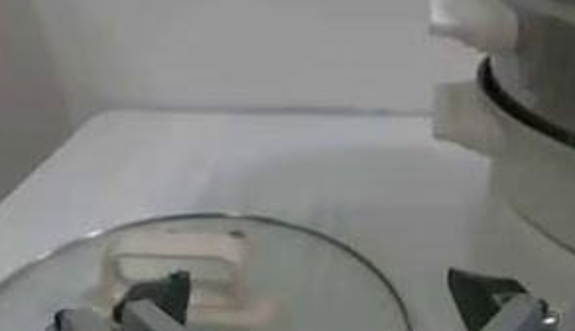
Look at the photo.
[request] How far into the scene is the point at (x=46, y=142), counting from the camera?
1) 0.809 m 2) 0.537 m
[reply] 1
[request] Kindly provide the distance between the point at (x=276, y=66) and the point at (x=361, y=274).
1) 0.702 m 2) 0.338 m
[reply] 2
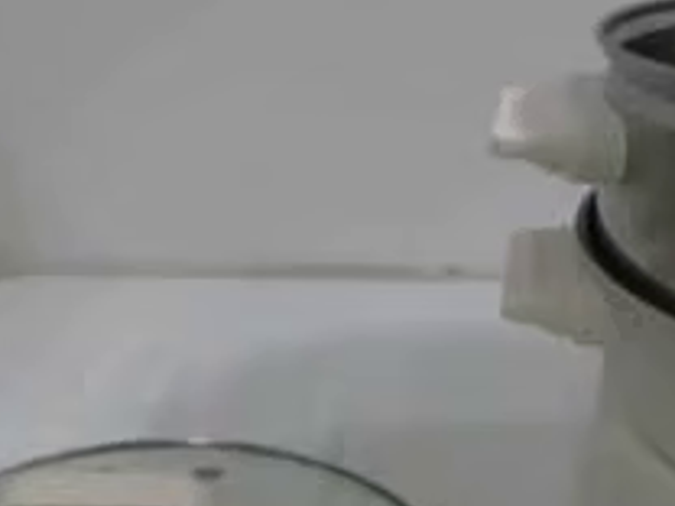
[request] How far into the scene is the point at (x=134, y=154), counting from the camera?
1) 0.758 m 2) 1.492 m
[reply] 1
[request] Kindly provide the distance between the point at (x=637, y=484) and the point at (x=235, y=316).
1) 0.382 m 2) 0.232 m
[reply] 1
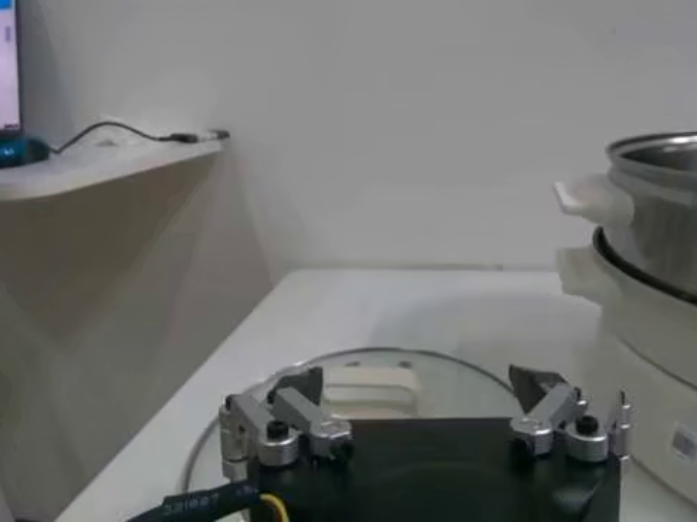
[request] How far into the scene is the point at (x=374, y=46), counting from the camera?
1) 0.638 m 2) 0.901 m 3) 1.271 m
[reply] 1
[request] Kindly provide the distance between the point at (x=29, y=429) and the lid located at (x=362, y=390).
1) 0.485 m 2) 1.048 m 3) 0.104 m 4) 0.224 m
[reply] 2
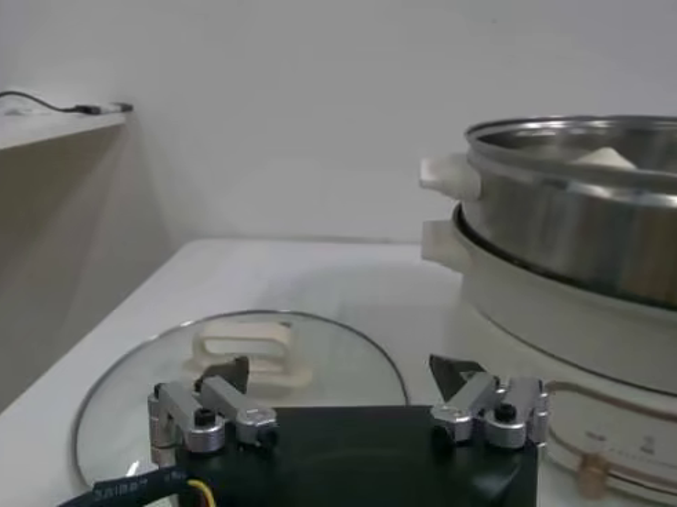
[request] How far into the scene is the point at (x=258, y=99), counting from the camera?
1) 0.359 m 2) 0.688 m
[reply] 2
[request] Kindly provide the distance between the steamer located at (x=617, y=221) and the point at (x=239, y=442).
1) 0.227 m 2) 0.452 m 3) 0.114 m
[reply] 1
